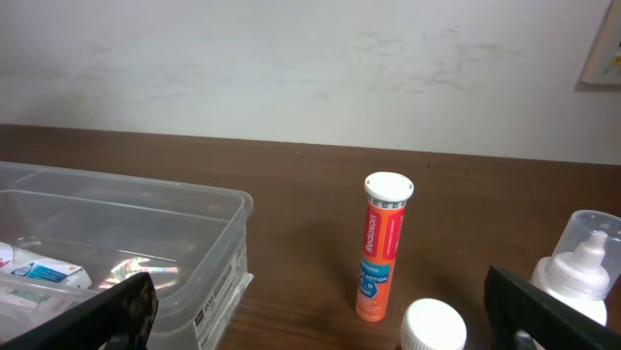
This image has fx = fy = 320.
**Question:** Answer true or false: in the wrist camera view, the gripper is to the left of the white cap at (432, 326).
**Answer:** true

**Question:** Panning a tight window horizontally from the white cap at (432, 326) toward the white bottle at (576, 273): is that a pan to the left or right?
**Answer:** right

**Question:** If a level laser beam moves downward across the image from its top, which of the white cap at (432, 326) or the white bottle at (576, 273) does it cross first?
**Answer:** the white bottle

